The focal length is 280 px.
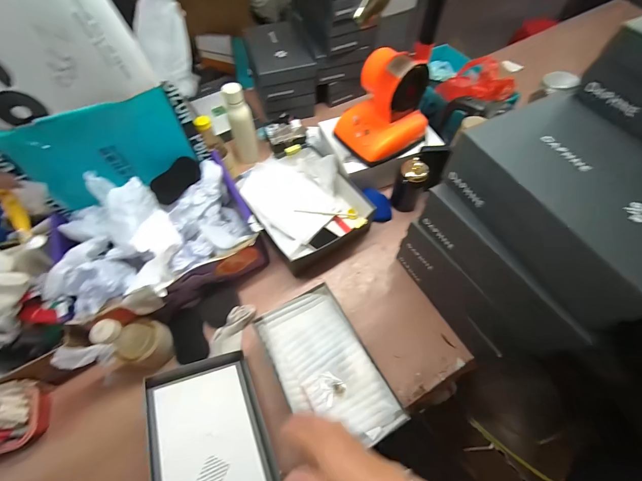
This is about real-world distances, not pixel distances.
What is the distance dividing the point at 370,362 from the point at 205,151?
63.0 cm

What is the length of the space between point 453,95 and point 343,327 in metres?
0.747

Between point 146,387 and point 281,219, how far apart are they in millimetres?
459

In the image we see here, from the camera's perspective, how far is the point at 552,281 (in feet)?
1.193

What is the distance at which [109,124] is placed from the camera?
0.579 meters

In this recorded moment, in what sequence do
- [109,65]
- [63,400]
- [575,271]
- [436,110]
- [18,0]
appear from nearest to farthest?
[575,271], [18,0], [109,65], [63,400], [436,110]

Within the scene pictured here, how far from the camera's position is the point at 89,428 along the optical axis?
22.87 inches

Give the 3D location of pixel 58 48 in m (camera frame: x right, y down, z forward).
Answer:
(-0.418, -0.306, 0.449)

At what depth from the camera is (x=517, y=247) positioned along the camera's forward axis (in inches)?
15.77

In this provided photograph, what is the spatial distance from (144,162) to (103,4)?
29.4cm

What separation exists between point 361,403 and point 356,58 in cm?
98.3

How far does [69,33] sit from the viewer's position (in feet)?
1.461

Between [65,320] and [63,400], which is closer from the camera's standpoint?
[65,320]

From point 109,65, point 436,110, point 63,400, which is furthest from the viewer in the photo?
point 436,110

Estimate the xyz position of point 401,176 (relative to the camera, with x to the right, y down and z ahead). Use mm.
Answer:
(208, -165, 732)

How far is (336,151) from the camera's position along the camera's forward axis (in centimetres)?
79.3

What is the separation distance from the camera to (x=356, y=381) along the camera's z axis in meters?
0.519

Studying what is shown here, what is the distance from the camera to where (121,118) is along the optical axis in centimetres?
58.1

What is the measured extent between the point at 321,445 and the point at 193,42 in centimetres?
288.3

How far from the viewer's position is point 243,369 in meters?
0.598

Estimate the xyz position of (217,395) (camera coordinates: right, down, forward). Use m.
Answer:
(-0.205, 0.306, 0.559)

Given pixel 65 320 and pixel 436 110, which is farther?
pixel 436 110
